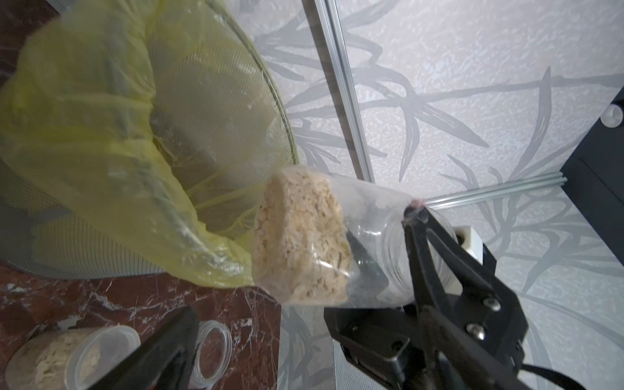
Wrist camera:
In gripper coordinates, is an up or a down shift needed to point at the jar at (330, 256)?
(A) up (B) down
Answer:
A
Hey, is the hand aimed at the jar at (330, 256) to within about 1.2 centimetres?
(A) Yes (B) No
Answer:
B
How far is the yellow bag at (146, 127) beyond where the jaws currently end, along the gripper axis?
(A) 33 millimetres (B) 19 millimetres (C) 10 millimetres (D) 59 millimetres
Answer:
D
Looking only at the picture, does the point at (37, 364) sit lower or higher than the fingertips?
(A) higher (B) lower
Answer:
B
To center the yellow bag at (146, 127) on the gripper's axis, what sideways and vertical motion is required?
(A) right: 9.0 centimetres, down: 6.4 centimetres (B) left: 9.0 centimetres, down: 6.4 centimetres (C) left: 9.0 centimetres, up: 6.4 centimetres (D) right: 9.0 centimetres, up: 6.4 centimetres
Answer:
C
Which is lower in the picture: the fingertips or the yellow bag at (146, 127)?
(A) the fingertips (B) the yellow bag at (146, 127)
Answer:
A
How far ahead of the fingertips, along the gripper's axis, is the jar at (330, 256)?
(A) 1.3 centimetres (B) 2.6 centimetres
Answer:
A
